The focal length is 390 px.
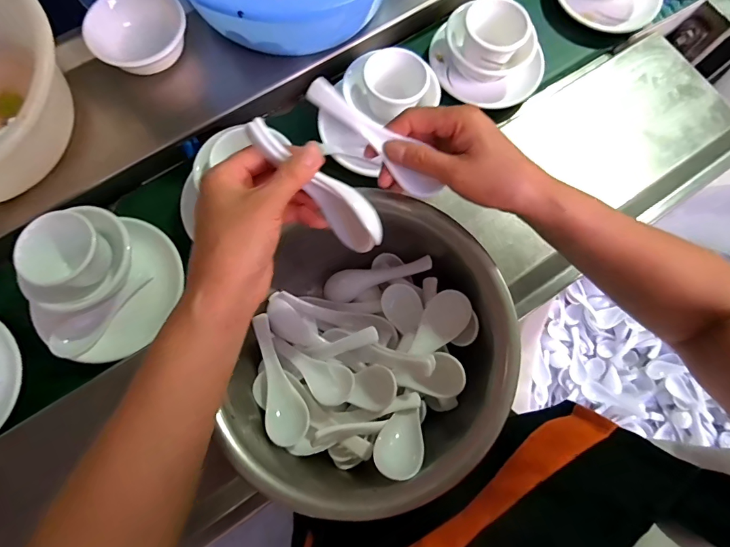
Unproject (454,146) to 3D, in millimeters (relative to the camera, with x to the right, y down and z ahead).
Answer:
(65, -91, 285)

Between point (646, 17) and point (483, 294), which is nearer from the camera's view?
point (483, 294)

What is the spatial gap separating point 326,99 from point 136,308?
33.8 centimetres

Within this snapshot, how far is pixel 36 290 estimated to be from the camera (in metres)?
0.385

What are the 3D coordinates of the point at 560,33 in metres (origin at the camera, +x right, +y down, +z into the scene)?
(0.279, -0.342, 0.564)

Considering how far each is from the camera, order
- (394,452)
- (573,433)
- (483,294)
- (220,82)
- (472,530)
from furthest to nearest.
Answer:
(220,82), (483,294), (394,452), (573,433), (472,530)

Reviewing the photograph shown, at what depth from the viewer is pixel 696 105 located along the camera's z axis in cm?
49.2

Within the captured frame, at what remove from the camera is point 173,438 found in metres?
0.217

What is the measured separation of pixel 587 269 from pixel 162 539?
353mm

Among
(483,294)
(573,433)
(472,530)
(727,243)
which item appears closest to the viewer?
(472,530)

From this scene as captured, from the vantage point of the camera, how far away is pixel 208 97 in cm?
54.0

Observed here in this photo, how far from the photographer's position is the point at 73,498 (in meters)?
0.208

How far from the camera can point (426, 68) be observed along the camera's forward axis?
463 mm

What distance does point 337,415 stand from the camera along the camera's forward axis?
1.111ft

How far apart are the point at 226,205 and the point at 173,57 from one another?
0.367 m

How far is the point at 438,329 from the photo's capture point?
0.349 meters

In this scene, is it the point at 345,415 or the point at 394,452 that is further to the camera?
the point at 345,415

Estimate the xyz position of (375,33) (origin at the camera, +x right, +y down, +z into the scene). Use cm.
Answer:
(1.5, -33.3, 54.8)

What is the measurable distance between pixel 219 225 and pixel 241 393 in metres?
0.171

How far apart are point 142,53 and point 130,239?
233 mm

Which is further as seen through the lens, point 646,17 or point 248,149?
point 646,17

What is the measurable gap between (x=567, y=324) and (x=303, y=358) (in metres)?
0.671

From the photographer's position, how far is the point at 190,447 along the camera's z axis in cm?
23.1
